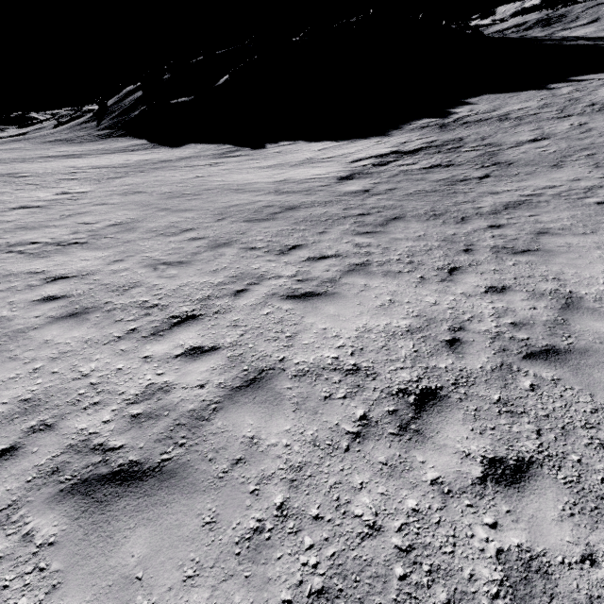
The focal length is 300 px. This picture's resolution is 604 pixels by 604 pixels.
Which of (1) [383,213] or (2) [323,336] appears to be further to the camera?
(1) [383,213]

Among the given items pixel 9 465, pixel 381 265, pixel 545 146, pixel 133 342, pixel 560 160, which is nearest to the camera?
pixel 9 465

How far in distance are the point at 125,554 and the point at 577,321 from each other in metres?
6.99

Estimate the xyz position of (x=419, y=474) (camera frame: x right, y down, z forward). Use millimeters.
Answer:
(1188, 1742, 3055)

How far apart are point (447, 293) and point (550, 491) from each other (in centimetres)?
386

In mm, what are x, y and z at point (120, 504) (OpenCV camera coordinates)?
(-1705, 1900, 2834)

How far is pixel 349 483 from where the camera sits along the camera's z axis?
9.78 ft

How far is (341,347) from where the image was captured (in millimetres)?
4695

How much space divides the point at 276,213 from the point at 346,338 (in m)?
7.96

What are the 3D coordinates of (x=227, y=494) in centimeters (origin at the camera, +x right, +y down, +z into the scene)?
(-71, 185, 291)

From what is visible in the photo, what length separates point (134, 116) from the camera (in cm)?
5350

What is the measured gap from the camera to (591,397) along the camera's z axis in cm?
384

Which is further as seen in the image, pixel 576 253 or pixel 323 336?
pixel 576 253

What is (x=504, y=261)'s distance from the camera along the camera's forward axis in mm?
7234

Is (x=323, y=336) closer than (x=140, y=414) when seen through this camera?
No

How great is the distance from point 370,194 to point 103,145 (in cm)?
4760

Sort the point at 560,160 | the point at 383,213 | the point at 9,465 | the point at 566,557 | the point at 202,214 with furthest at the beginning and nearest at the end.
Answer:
the point at 560,160, the point at 202,214, the point at 383,213, the point at 9,465, the point at 566,557

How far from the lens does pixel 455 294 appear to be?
19.9 ft

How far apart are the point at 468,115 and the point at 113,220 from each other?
102 ft

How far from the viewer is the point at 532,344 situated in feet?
15.5

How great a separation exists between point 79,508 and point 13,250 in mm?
9940

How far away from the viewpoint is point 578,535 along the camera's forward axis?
2609 mm

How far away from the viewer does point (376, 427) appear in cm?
351
